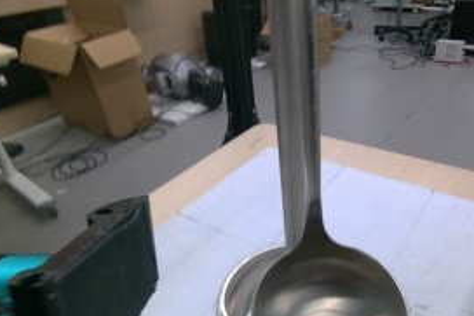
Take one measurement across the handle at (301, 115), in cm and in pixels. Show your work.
Physical size ~ 2.6 cm
Edges: (277, 117), (317, 115)
Size in the image = sqrt((317 - 277)**2 + (117 - 115)**2) = 40 px
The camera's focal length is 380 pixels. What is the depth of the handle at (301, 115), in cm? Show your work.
Distance from the camera = focal length * physical size / size in the image = 380 * 2.6 / 40 = 24.7 cm
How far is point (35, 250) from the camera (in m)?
1.38
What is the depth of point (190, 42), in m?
3.01
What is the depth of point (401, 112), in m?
2.26
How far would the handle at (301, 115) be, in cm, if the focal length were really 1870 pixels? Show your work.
Distance from the camera = focal length * physical size / size in the image = 1870 * 2.6 / 40 = 121.5 cm
